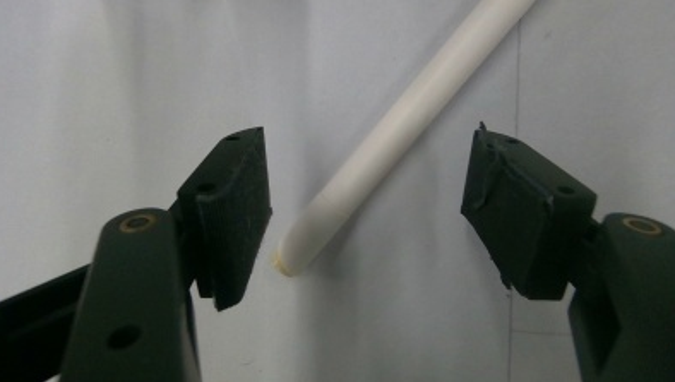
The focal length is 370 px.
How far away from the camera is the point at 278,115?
0.426ft

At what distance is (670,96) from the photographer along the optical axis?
0.360ft

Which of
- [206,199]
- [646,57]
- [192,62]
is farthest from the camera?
[192,62]

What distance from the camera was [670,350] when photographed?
0.163 feet

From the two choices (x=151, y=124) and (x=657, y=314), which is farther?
(x=151, y=124)

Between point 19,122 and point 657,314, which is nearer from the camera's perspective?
point 657,314

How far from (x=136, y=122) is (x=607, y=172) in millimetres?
162

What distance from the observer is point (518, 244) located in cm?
8.3

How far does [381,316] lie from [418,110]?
68 millimetres

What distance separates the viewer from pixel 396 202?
0.405ft

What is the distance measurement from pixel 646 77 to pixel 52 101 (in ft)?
0.681

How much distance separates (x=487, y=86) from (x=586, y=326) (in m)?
0.077

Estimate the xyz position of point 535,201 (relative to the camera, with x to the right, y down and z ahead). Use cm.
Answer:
(4.1, 0.2, 7.6)

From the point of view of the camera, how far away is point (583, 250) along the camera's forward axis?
0.075m

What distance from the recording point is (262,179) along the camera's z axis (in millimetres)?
104

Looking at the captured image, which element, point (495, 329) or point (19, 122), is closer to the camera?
point (495, 329)

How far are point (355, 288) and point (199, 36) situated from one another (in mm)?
105

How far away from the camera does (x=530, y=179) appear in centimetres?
7.9

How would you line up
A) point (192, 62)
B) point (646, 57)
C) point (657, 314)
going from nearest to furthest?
point (657, 314) → point (646, 57) → point (192, 62)

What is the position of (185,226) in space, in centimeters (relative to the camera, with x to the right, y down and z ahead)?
(-3.2, 0.8, 7.9)

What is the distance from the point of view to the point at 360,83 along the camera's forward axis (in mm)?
125

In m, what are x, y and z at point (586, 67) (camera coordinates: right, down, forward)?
(0.077, -0.038, 0.113)

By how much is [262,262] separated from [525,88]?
0.104 meters
